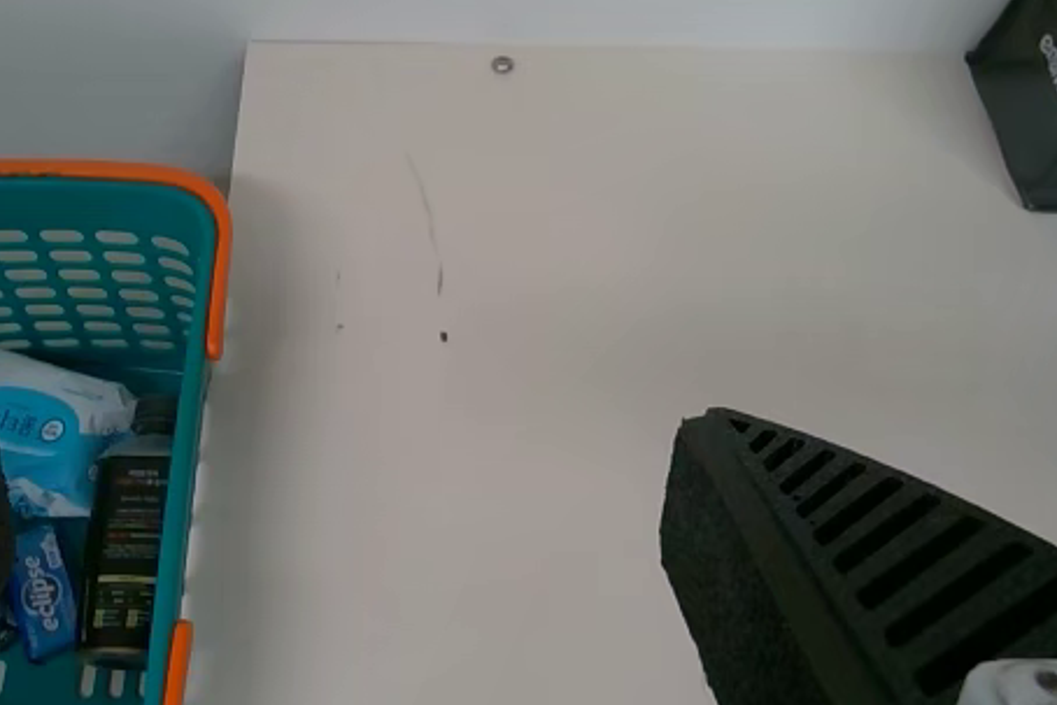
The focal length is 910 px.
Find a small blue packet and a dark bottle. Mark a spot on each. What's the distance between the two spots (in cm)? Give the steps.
Small blue packet: pixel (40, 592), depth ≈ 55.3 cm
Dark bottle: pixel (124, 540), depth ≈ 52.3 cm
Offset across the image ≈ 7.2 cm
Depth offset = 55.3 - 52.3 = 3.0 cm
Straight-line distance = √(offset across the image² + depth offset²) = √(7.2² + 3.0²) = 7.8 cm
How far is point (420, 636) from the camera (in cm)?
42.9
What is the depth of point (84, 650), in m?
0.505
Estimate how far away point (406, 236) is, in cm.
53.6
